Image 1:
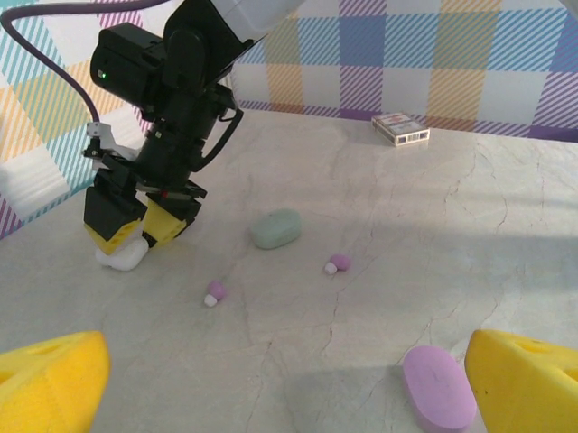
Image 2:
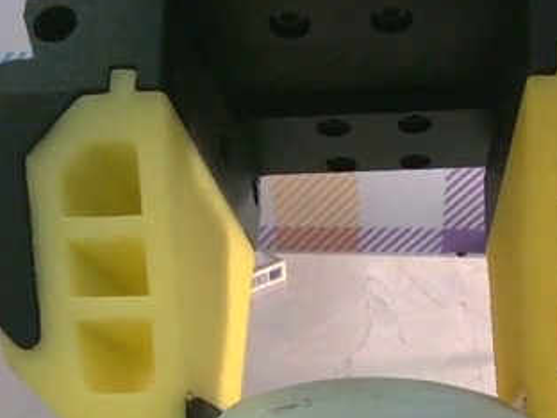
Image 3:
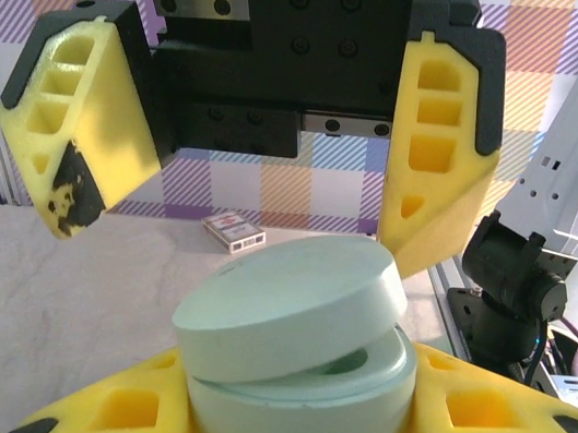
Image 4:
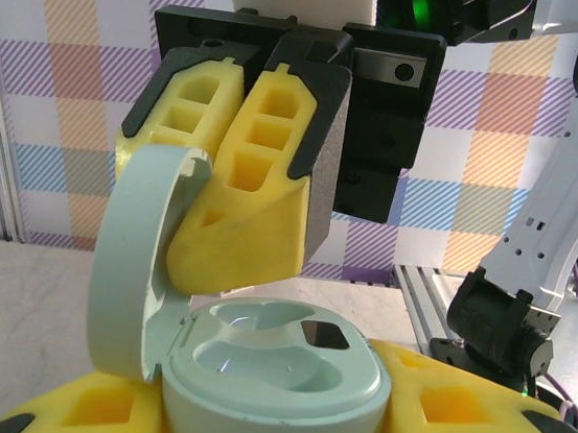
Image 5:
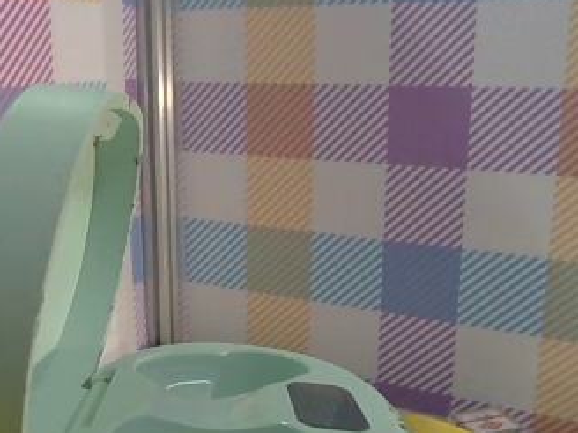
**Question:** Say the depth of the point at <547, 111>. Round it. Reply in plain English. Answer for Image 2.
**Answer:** The z-distance from the camera to the point at <547, 111> is 9 cm.

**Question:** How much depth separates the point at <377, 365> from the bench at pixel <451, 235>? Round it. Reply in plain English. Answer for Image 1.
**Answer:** Along the optical axis, the bench at pixel <451, 235> is offset behind the point at <377, 365> by 11 cm.

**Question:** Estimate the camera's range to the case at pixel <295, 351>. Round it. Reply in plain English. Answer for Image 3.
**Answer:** The depth of the case at pixel <295, 351> is 6 cm.

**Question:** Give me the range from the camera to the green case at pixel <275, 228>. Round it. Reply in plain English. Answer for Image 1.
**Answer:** Along the camera's viewing axis, the green case at pixel <275, 228> is 40 cm out.

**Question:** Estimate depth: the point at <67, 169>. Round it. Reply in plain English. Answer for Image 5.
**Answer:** In camera coordinates, the point at <67, 169> has a depth of 6 cm.

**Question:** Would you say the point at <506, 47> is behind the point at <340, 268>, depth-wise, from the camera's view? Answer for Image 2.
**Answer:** No

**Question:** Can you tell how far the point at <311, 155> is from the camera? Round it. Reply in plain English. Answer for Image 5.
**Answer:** The camera sees the point at <311, 155> at a depth of 82 cm.

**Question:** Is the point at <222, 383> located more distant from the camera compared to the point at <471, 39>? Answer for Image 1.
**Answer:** No

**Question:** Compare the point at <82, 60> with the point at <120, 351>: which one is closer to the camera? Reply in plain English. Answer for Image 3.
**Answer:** Between the point at <82, 60> and the point at <120, 351>, the one more in the foreground is the point at <82, 60>.

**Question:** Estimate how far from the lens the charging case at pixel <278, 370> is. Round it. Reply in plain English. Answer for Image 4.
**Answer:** Measured from the camera, the charging case at pixel <278, 370> is 7 cm away.

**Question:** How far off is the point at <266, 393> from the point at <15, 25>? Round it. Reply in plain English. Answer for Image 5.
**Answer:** The point at <15, 25> and the point at <266, 393> sit about 66 cm from each other.

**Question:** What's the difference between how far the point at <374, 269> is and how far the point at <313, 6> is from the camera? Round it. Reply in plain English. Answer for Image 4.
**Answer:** Subtracting the depth of the point at <313, 6> from that of the point at <374, 269> gives 62 cm.

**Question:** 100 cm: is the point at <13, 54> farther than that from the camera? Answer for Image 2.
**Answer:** No

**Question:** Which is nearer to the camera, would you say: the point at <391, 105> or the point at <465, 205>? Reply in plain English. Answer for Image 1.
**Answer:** When the point at <391, 105> and the point at <465, 205> are compared by distance to the camera, the closer is the point at <465, 205>.

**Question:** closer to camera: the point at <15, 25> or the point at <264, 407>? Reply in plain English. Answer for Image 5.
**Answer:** Comparing the point at <15, 25> and the point at <264, 407>, the smaller distance from the camera belongs to the point at <264, 407>.

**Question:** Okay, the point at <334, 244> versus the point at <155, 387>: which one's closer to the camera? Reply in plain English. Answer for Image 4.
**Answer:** Looking at the point at <334, 244> and the point at <155, 387>, what sits nearer the lens is the point at <155, 387>.

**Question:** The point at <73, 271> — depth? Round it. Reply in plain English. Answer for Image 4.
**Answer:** The point at <73, 271> has a depth from the camera of 64 cm.

